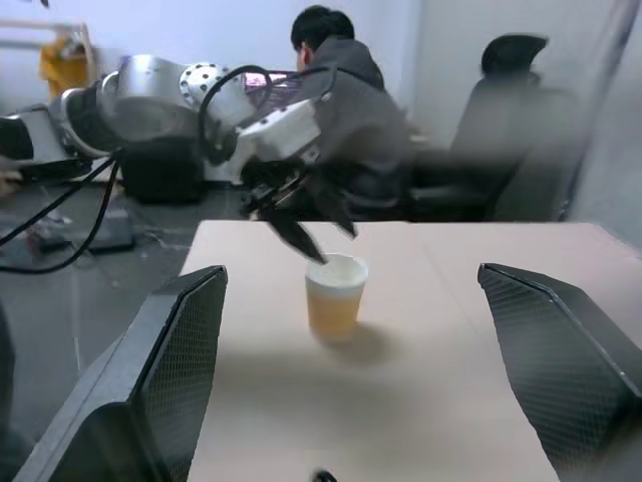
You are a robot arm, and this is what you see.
Input: I'd like the distance from the camera to point (596, 96). Answer in centimeters. Number only.
Output: 86.9
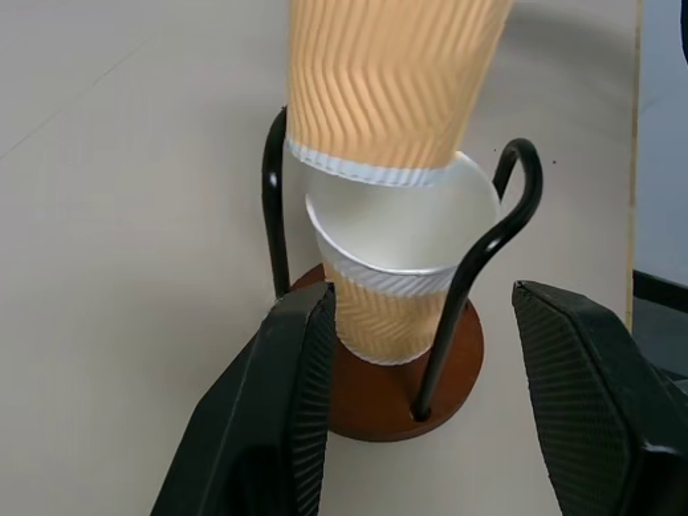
Input: I'd like the distance from the camera to point (377, 279). Answer in centimeters. Number only.
Output: 17.3
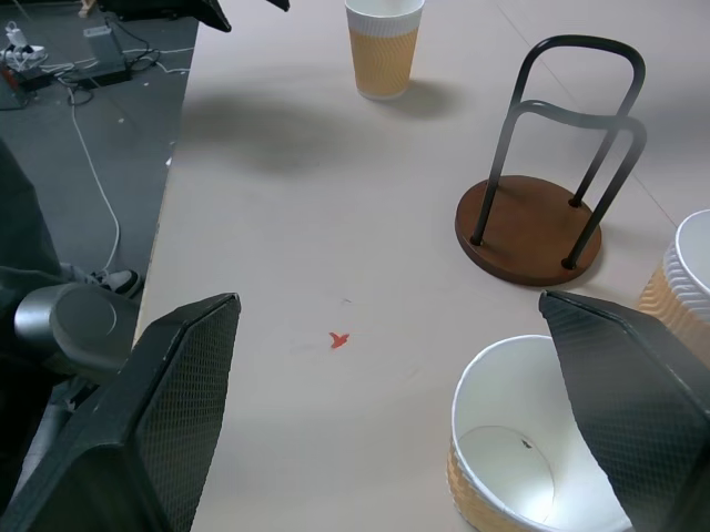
Input: I'd like the distance from the camera to point (354, 28). Answer in centimeters. Number only.
Output: 39.2
